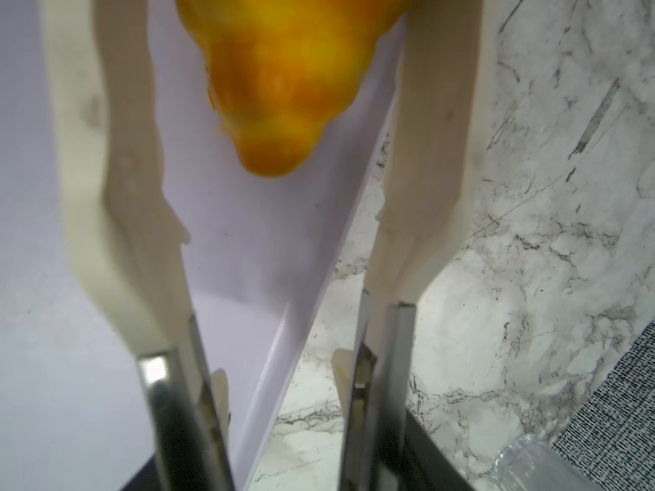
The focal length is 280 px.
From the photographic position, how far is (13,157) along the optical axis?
68 mm

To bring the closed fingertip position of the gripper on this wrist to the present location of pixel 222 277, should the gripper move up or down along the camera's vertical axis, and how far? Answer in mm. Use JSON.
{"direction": "up", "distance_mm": 35}

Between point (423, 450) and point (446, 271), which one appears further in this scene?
point (446, 271)

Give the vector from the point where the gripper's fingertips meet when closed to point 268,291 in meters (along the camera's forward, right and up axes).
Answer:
(0.024, -0.016, 0.029)

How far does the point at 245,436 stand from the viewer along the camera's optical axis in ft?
0.474

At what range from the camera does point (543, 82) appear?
15.0 centimetres

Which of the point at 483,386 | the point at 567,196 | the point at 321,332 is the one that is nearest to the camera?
the point at 321,332

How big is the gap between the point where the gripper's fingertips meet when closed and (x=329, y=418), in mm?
97

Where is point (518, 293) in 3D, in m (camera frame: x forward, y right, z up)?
(0.211, 0.134, -0.031)

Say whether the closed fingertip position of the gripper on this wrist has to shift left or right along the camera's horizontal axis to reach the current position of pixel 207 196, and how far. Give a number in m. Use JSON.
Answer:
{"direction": "left", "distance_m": 0.033}

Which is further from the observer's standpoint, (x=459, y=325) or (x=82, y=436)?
(x=459, y=325)

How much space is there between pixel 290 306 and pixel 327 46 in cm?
9.6

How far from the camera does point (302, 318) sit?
12.9 centimetres

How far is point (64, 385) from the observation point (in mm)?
97

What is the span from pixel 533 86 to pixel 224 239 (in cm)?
16.7

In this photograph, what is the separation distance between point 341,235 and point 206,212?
2.21 inches

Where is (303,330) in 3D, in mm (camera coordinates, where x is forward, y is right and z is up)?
(130, -12, -37)

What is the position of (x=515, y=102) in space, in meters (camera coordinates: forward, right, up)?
(0.146, 0.093, 0.068)

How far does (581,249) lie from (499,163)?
4.90 inches

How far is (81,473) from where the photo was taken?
0.113m

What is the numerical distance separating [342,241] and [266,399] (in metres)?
0.085

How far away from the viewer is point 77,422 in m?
0.104

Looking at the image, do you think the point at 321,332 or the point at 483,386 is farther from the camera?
the point at 483,386

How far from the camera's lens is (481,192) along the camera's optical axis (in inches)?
6.28

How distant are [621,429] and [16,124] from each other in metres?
0.587

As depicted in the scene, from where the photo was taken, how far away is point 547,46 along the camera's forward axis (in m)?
0.142

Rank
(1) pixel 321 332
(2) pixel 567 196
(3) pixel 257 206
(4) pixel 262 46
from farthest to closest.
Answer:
(2) pixel 567 196
(1) pixel 321 332
(3) pixel 257 206
(4) pixel 262 46
